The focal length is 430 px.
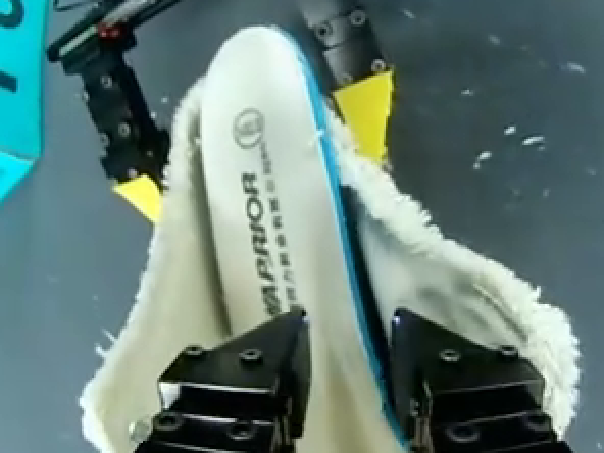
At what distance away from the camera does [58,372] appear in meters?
0.249

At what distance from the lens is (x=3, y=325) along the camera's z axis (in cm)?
28.1

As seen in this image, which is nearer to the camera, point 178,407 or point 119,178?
point 178,407

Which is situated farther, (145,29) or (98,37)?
(145,29)

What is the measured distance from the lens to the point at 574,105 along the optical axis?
0.463ft

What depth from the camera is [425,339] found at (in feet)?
0.313

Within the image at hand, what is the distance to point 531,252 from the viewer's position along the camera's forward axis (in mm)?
146

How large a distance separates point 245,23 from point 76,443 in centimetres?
28.9

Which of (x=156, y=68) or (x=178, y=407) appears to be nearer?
(x=178, y=407)

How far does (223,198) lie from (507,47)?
0.128m

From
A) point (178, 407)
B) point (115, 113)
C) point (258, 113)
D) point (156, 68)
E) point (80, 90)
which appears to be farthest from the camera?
point (80, 90)

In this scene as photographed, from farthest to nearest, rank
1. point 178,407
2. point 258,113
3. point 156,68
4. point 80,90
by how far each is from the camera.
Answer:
point 80,90 → point 156,68 → point 258,113 → point 178,407

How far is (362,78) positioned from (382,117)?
1.4 cm

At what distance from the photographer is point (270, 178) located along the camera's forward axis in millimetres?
131

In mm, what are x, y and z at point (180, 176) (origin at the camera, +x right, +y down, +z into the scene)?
(-44, -17, 152)

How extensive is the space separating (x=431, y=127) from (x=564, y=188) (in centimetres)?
5.9

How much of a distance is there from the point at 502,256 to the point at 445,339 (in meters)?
0.072

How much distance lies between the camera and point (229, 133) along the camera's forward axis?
5.54 inches

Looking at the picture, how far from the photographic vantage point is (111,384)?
4.01 inches

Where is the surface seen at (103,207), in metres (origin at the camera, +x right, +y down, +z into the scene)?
(-0.117, -0.008, 0.235)

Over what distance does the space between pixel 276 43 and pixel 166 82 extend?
0.369 feet

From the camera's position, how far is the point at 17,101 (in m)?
0.266

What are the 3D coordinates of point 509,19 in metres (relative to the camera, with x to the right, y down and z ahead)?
(0.087, -0.086, 0.153)
